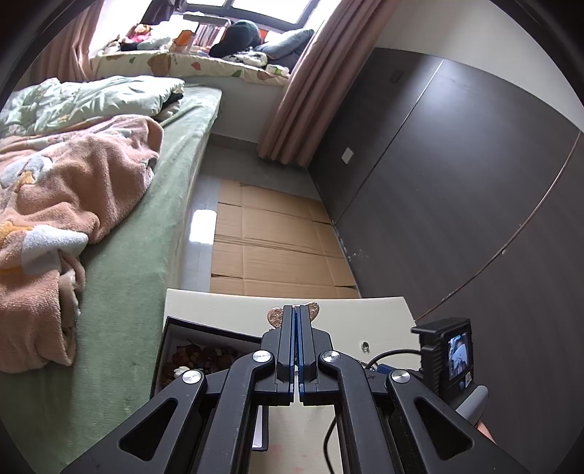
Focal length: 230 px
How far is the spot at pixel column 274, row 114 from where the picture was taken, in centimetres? 126.1 cm
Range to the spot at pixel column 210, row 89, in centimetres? 99.5 cm
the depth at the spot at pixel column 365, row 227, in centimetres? 106.8 cm
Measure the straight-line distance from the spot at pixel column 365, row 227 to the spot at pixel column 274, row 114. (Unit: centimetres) 93.5 cm
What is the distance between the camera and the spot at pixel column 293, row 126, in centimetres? 133.3 cm
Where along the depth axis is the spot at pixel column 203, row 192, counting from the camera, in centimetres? 107.1 cm
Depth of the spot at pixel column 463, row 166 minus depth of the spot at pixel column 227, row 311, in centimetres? 31.9 cm
